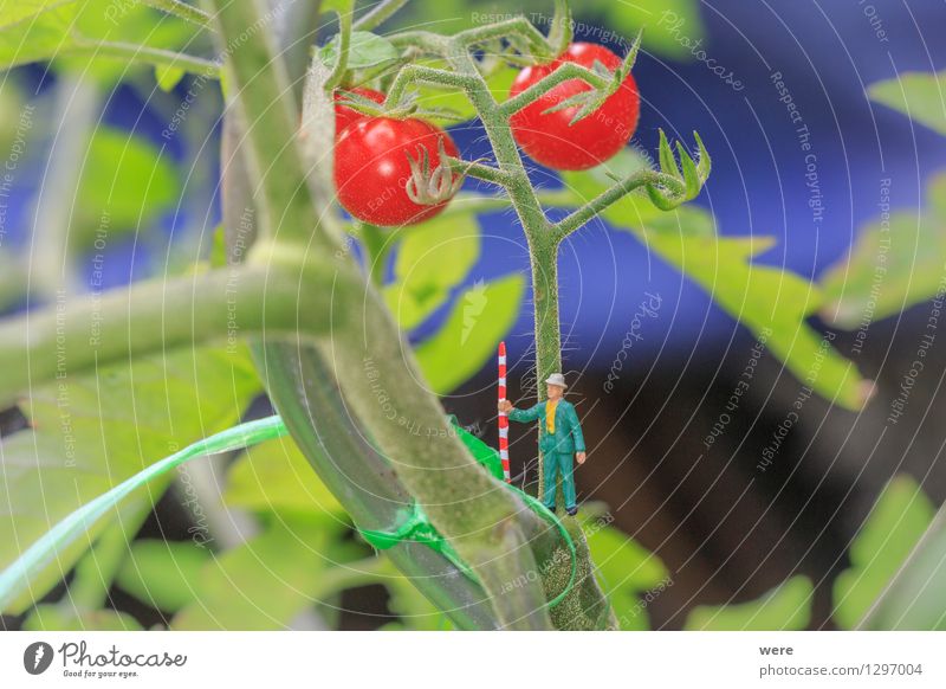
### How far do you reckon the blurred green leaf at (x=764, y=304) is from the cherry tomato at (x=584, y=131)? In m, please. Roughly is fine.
0.04 m

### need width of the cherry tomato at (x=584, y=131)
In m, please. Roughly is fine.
0.02 m

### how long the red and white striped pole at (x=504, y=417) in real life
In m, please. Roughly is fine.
0.02 m

